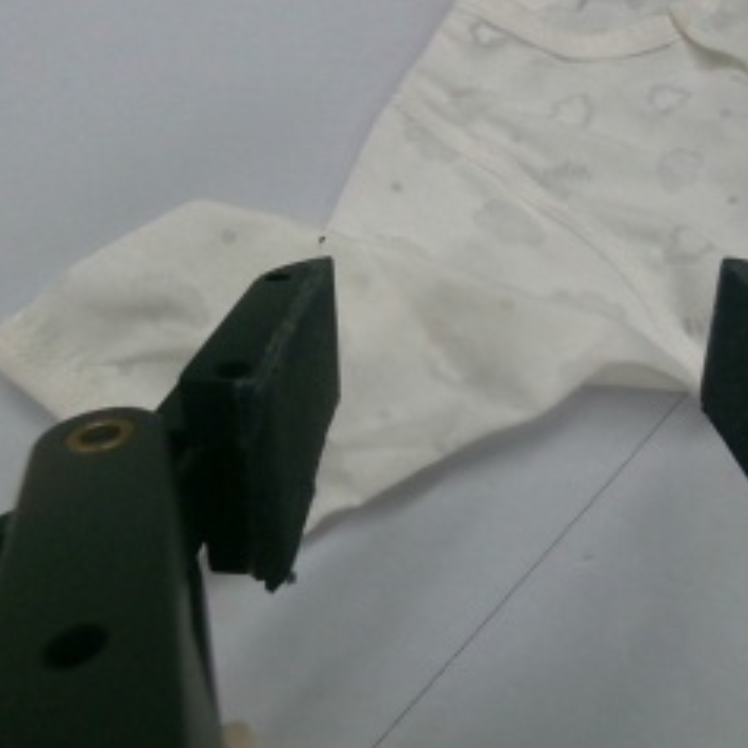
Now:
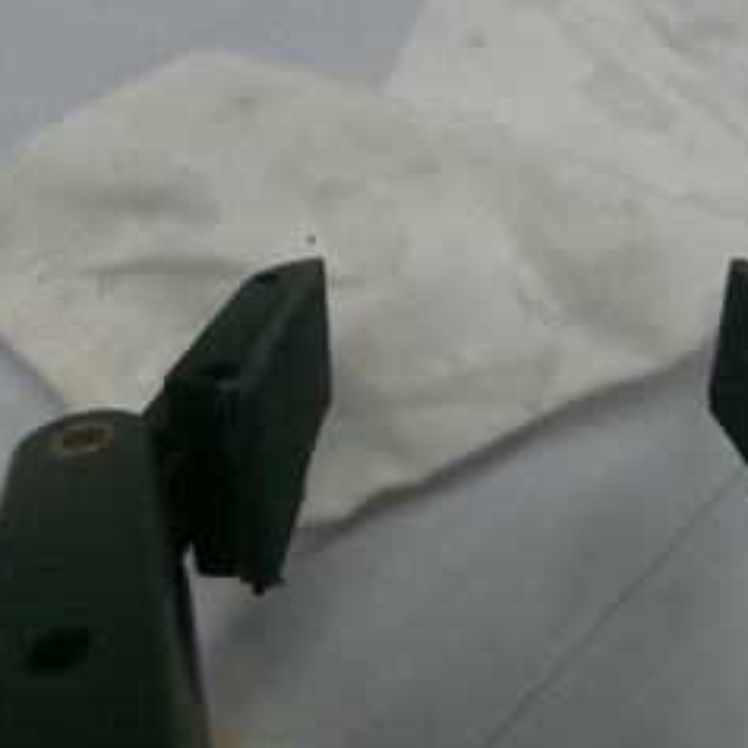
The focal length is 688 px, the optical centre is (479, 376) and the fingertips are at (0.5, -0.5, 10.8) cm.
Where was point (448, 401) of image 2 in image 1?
[380, 446]
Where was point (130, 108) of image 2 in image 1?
[145, 243]
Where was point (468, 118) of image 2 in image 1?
[392, 243]
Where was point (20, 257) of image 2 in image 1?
[64, 352]
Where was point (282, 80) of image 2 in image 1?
[256, 220]
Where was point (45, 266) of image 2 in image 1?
[81, 358]
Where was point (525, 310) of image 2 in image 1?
[434, 380]
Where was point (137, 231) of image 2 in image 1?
[149, 331]
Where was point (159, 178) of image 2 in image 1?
[165, 292]
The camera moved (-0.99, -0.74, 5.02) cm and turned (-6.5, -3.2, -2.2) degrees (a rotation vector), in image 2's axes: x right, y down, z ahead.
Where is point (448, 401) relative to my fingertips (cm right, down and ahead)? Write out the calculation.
In image 1: (380, 446)
Lens distortion: small
With the camera's turn undone = (380, 446) rotated by (6.5, 3.2, 2.2) degrees = (418, 364)
Parallax in y = 364 - 401 = -37 px
Pixels from centre = 364 - 376 = -12 px
Depth = (focal length * move down - pixels from centre * move ahead) / parallax = (688 * (-0.74) - (-12) * 5.02) / (-37) = (-509.12 - (-60.24)) / (-37) = -448.88 / (-37) = 12.1 cm
Right of the camera = (x - centre x) * depth / focal length = (448 - 479) * 12.1 / 688 = -0.5 cm
Down from the camera = (y - centre y) * depth / focal length = (401 - 376) * 12.1 / 688 = 0.4 cm
From the fingertips = (right, down, depth) - fingertips = (-0.5, 0.4, 12.1) - (0.5, -0.5, 10.8) = (-1.0, 0.9, 1.3) cm
Would closing now pinch that exact spot? maybe
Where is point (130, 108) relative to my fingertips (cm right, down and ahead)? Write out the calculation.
In image 1: (145, 243)
Lens distortion: small
With the camera's turn undone = (145, 243) rotated by (6.5, 3.2, 2.2) degrees = (189, 152)
Parallax in x = 189 - 130 = 59 px
Pixels from centre = 189 - 479 = -290 px
Depth = (focal length * move right - pixels from centre * move ahead) / parallax = (688 * (-0.99) - (-290) * 5.02) / 59 = (-681.12 - (-1455.8)) / 59 = 774.68 / 59 = 13.1 cm
Right of the camera = (x - centre x) * depth / focal length = (130 - 479) * 13.1 / 688 = -6.6 cm
Down from the camera = (y - centre y) * depth / focal length = (108 - 376) * 13.1 / 688 = -5.1 cm
From the fingertips = (right, down, depth) - fingertips = (-6.6, -5.1, 13.1) - (0.5, -0.5, 10.8) = (-7.1, -4.6, 2.3) cm
Would closing now pinch that exact spot? no
